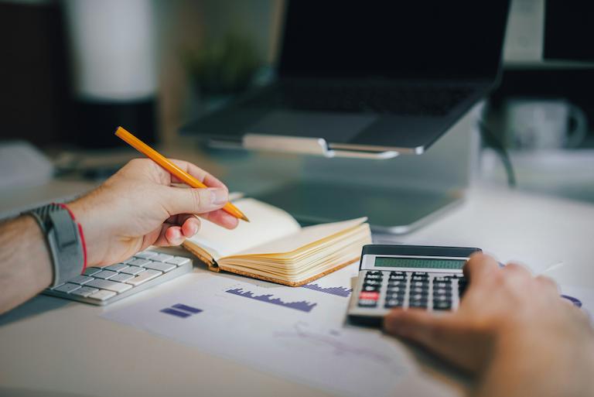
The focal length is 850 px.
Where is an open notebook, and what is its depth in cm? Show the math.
Location: (279, 244)
Edges: (183, 244), (369, 243)
Size in pixels = sqrt((369 - 183)^2 + (244 - 243)^2) = 186 px
Actual size ≈ 16.6 cm
Depth = focal length * actual size / size in pixels = 850 * 16.6 / 186 = 75.9 cm
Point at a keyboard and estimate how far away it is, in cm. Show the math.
Location: (363, 97)
Edges: (247, 100), (466, 97)
Size in pixels = sqrt((466 - 247)^2 + (100 - 97)^2) = 219 px
Actual size ≈ 25.2 cm
Depth = focal length * actual size / size in pixels = 850 * 25.2 / 219 = 97.8 cm
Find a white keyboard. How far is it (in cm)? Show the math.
Location: (122, 278)
Edges: (43, 292), (190, 260)
Size in pixels = sqrt((190 - 43)^2 + (292 - 260)^2) = 150 px
Actual size ≈ 12.7 cm
Depth = focal length * actual size / size in pixels = 850 * 12.7 / 150 = 72.0 cm
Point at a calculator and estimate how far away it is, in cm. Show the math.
Location: (407, 280)
Edges: (351, 296), (479, 251)
Size in pixels = sqrt((479 - 351)^2 + (296 - 251)^2) = 136 px
Actual size ≈ 10.7 cm
Depth = focal length * actual size / size in pixels = 850 * 10.7 / 136 = 66.9 cm
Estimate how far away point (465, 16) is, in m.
0.95
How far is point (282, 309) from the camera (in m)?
0.67
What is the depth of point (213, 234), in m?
0.79
